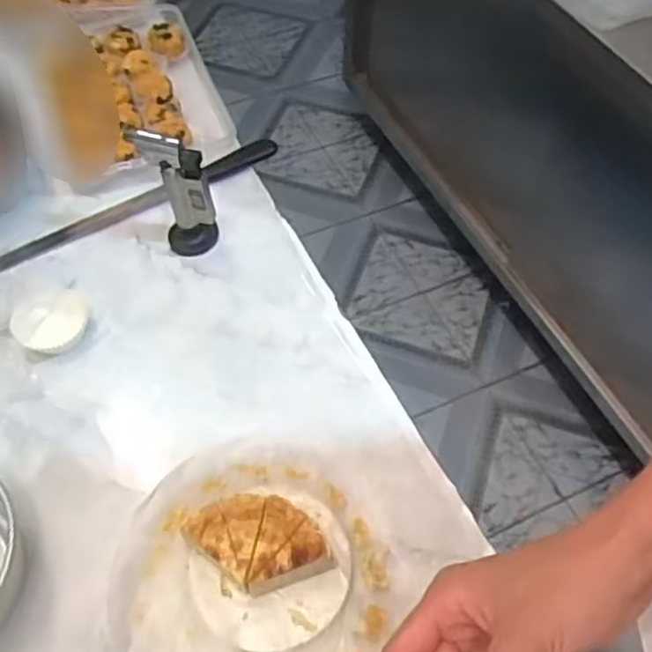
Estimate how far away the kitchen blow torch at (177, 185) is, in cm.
72.8
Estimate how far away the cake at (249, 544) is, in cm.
57.3
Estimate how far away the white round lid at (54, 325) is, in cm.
67.7
